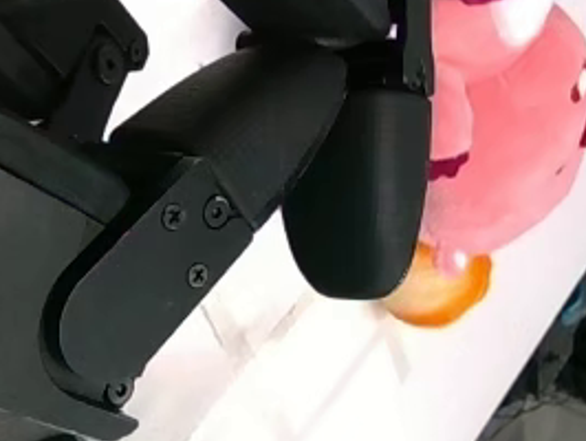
farther from camera: the point at <192, 58> or the point at <380, 109>? point at <192, 58>
From where the camera is, is the point at <38, 281> the more distant one compared to the point at <300, 424>? Yes or no? no
Tell me: the point at <23, 380> or the point at <487, 369>, which is nearer the camera? point at <23, 380>
Along the viewing direction, how far away is the point at <435, 367> in cm? 64.3
What distance separates the point at <487, 369> from the point at <23, 380> in cm? 68.1
